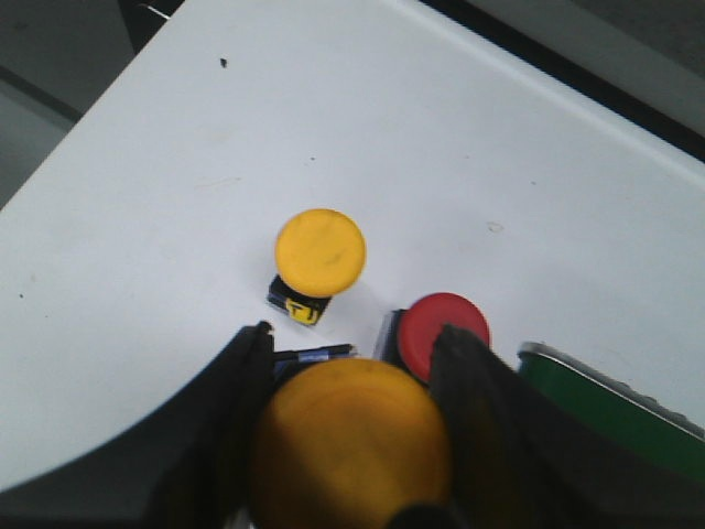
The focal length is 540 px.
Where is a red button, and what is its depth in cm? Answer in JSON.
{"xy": [422, 322], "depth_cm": 21.8}
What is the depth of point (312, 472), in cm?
9.3
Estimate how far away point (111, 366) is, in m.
0.26
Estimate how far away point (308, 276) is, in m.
0.22
